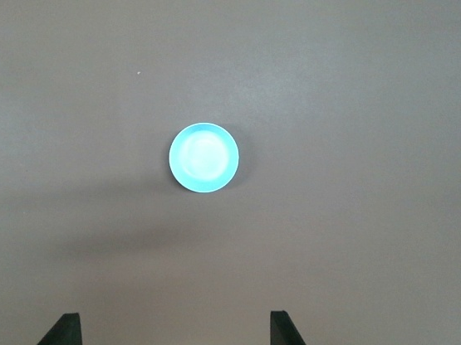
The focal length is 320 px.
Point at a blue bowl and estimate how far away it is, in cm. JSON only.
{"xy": [203, 157], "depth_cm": 59.0}
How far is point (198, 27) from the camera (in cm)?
55.2
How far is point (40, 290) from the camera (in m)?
0.66
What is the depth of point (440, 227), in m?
0.61
